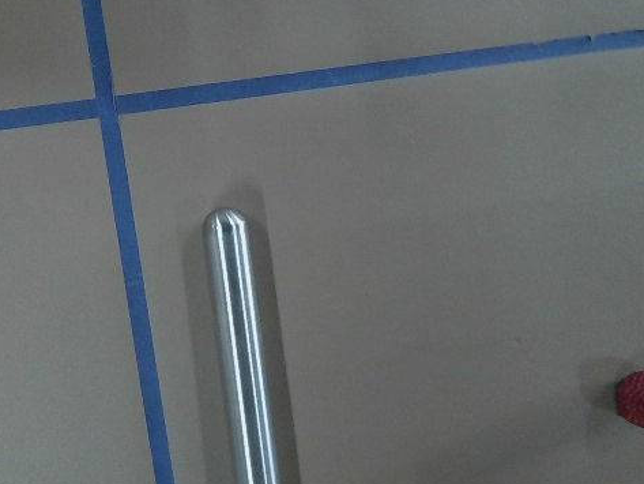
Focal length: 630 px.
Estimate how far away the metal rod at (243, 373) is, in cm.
33.9
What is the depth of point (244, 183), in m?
0.334
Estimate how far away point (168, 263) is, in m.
0.333
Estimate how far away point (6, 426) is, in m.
0.330
